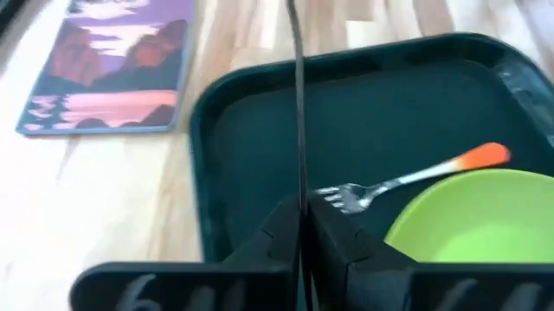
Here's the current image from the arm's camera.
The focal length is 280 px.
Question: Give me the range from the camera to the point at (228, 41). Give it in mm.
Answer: About 327mm from the camera.

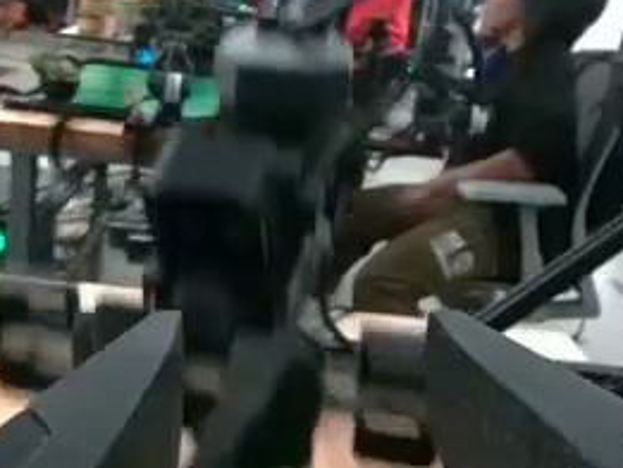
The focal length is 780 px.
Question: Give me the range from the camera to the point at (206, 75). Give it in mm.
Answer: About 1940mm from the camera.

